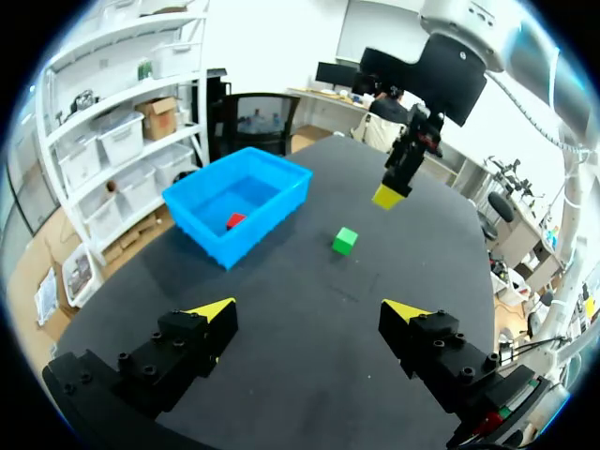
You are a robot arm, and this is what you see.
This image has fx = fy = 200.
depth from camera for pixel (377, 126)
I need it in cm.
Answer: 166.6 cm
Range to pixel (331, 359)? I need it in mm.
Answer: 206 mm
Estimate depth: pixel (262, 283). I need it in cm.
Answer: 26.5 cm
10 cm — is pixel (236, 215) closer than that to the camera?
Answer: No
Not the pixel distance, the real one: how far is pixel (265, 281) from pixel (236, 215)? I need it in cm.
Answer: 11.8 cm
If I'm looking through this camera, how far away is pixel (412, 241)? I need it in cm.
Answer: 38.7 cm
